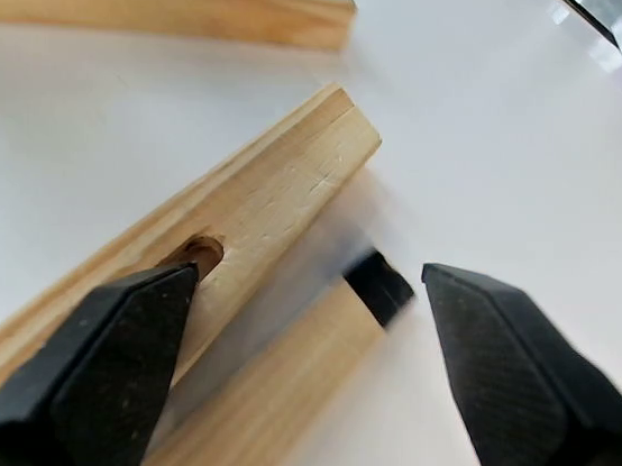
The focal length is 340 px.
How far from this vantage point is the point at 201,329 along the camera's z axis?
8.9 centimetres

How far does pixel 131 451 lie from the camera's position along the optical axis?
0.07 m

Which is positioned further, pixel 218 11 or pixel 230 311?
pixel 218 11

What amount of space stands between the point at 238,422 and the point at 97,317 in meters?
0.05

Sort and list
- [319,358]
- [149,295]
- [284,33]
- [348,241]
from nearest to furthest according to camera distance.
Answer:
[149,295] → [319,358] → [348,241] → [284,33]

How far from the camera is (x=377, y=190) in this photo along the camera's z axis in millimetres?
153

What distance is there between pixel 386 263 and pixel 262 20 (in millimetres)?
131

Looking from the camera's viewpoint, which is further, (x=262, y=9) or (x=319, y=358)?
(x=262, y=9)

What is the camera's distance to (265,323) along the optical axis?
0.361 feet

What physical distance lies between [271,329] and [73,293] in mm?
54

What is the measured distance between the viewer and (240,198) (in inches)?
4.30

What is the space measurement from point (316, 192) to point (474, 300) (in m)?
0.07

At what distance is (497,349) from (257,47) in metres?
0.17

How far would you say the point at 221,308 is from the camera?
0.09 metres

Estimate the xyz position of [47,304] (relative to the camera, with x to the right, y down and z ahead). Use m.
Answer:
(-0.060, 0.017, 0.079)

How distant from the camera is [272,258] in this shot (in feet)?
0.34

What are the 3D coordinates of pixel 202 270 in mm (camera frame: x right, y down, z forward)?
(-32, 11, 102)

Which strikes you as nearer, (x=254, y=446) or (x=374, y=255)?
(x=254, y=446)

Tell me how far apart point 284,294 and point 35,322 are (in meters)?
0.07

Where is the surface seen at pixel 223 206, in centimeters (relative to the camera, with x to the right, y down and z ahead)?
(-2.7, -0.8, 10.6)

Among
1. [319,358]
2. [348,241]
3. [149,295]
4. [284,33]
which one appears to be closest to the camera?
[149,295]

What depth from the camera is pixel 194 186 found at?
0.351 feet

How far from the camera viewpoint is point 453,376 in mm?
80
